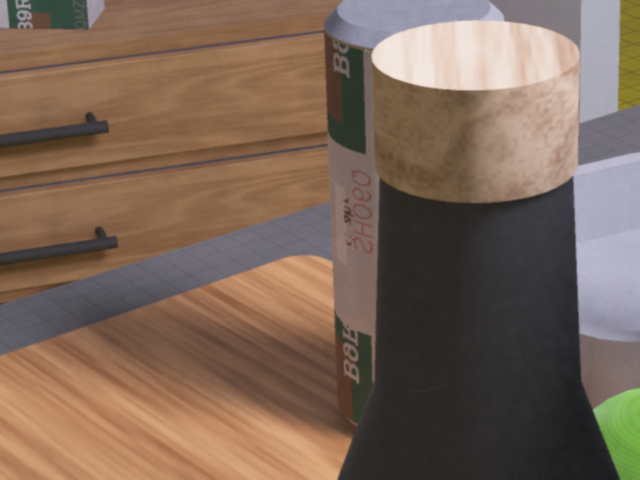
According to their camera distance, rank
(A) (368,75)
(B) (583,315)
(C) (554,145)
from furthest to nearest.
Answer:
(B) (583,315), (A) (368,75), (C) (554,145)

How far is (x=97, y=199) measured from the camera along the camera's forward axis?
193.4cm

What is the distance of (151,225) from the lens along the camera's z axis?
1.96m

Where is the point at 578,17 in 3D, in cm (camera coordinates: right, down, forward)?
(24.1, -20.7, 205.2)

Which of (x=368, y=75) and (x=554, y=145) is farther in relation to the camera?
(x=368, y=75)

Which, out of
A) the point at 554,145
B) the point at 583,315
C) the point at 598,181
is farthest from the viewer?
the point at 598,181

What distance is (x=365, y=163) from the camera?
25.34 inches

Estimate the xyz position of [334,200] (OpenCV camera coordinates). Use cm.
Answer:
(0.4, -1.2, 66.3)

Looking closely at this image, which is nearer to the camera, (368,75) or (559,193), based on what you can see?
(559,193)

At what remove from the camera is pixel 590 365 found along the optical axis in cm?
68.2

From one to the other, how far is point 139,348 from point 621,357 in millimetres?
170

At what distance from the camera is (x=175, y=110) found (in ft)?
6.30

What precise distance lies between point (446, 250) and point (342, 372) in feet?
1.21

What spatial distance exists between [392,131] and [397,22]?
1.062 feet

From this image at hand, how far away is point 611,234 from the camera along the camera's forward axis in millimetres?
812

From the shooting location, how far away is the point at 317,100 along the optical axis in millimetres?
1956

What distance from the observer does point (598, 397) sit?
2.246 feet

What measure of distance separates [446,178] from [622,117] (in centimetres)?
62.9

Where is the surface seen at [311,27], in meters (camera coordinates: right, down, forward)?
(-0.007, -0.187, 1.941)

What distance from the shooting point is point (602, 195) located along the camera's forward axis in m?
0.80

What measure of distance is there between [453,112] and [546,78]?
0.55 inches

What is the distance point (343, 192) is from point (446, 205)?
341 mm
